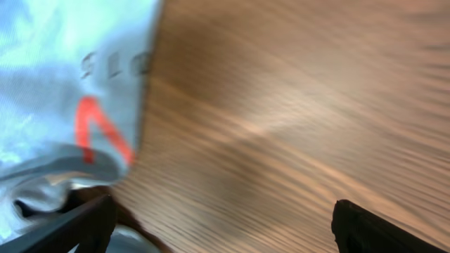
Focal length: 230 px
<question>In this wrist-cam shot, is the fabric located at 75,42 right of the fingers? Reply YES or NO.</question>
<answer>NO.</answer>
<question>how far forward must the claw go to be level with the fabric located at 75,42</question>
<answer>About 7.2 cm.</answer>
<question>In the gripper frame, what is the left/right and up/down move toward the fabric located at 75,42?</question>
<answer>8.9 cm to the left, then 5.8 cm up.</answer>
